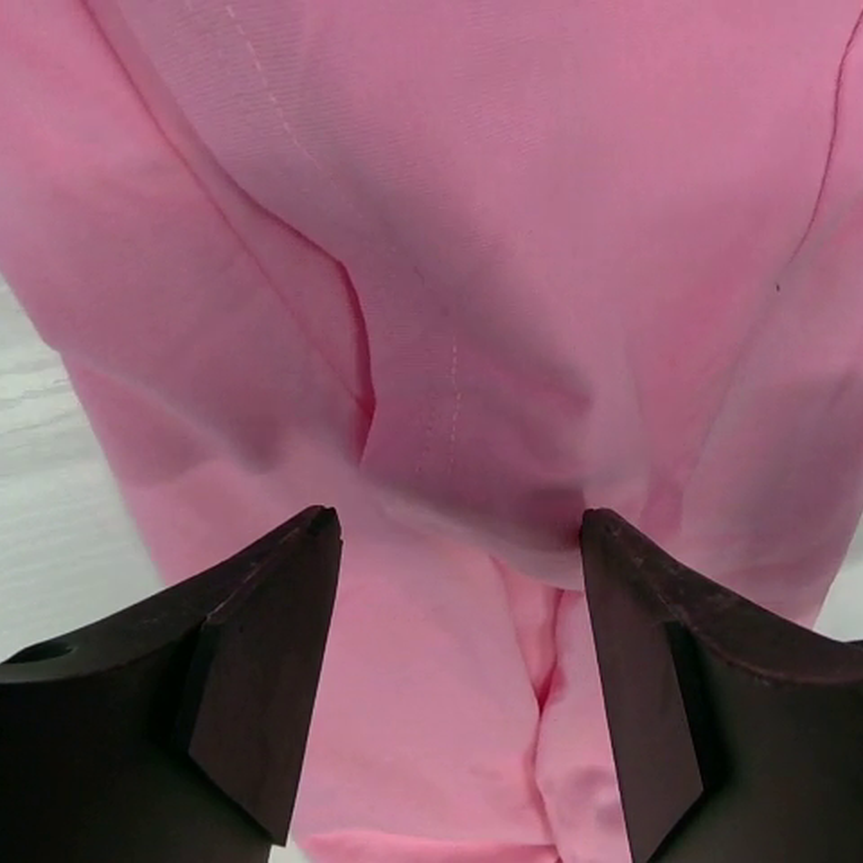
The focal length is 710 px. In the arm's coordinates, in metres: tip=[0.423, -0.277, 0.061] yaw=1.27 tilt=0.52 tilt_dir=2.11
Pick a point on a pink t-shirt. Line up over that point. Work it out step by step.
Pink t-shirt: at (536, 270)
Where the gripper would land: (418, 449)
Offset right in the image ≈ 0.027 m
Offset up in the image ≈ 0.045 m
Image right, in the arm's axes = (cos(yaw), sin(yaw)) = (cos(1.27), sin(1.27)) = (0.296, 0.955)
Image up, in the arm's axes = (-sin(yaw), cos(yaw)) = (-0.955, 0.296)
Move = offset right × image right + offset up × image up = 0.027 × (0.296, 0.955) + 0.045 × (-0.955, 0.296) = (-0.035, 0.039) m
New position = tip + move = (0.423, -0.277) + (-0.035, 0.039) = (0.388, -0.238) m
Length of the move = √((-0.035)² + 0.039²) = 0.052 m
Already lined up (within 0.02 m)? 0.052 ≥ 0.02, so no
